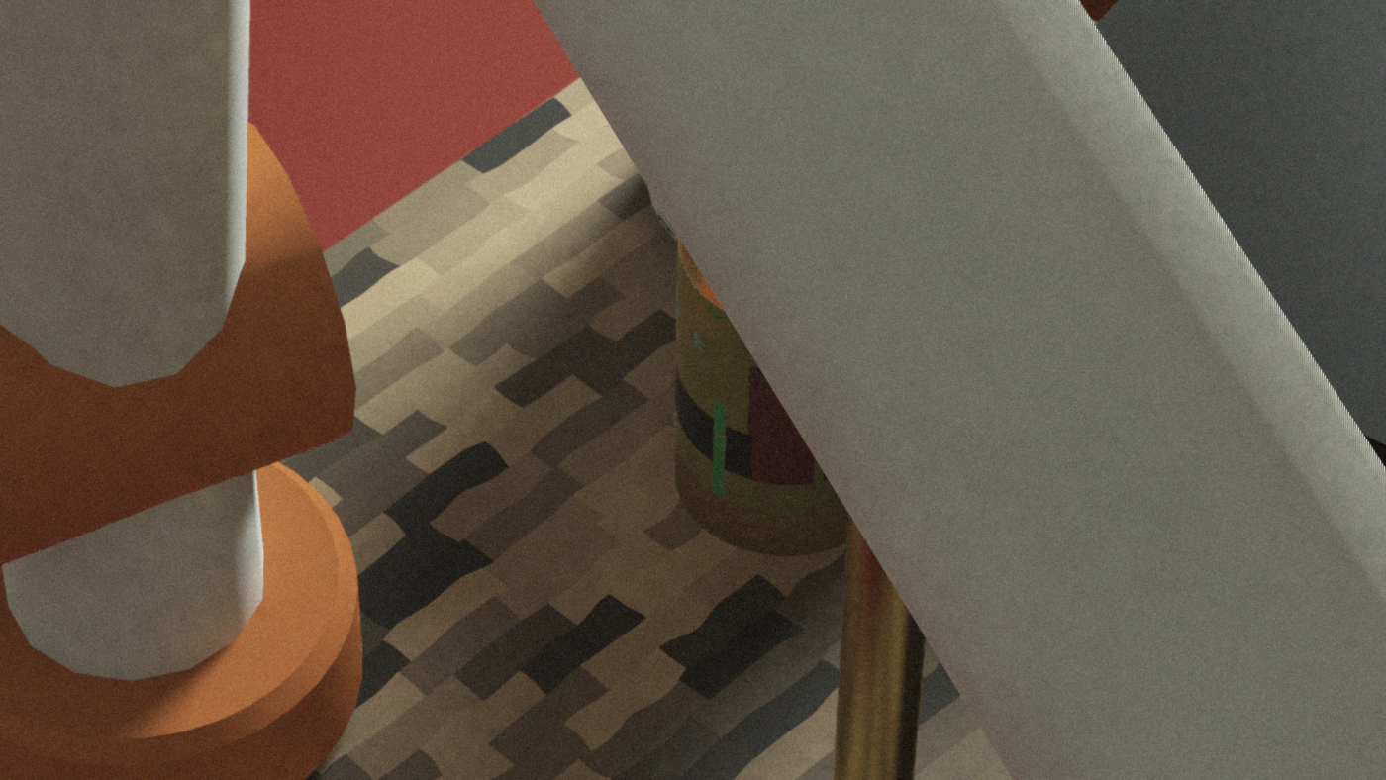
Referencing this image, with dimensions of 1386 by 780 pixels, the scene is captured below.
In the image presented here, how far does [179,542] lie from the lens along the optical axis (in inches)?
34.30

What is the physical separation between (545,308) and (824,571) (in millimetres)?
107

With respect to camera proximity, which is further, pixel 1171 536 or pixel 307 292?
pixel 307 292

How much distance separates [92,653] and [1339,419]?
18.12 inches

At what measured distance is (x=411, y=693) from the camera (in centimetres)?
94.1

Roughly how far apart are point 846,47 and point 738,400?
454mm

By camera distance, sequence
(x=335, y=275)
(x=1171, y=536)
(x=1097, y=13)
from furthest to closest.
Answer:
(x=335, y=275) > (x=1097, y=13) > (x=1171, y=536)

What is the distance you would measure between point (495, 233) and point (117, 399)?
0.229 metres

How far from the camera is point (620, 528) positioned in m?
0.976

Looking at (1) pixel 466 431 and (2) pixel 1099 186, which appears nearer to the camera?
(2) pixel 1099 186

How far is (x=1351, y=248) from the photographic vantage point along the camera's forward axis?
2.354 ft

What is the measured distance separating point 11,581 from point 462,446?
0.135 meters

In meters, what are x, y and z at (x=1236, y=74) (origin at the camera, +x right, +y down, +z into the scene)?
(0.097, -0.056, 0.747)

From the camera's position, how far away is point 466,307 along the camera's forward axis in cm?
102.4

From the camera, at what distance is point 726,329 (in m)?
0.922

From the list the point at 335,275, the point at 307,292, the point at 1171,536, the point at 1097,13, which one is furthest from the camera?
the point at 335,275

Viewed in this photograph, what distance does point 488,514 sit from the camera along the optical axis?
978 mm

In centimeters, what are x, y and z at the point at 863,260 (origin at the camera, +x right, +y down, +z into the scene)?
(2.0, -1.5, 48.1)

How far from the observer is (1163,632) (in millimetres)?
465

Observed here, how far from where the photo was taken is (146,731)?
2.915ft

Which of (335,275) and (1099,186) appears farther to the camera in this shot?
(335,275)

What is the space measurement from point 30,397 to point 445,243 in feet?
0.764

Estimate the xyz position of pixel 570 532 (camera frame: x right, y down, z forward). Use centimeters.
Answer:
(-2.8, 3.3, 97.5)
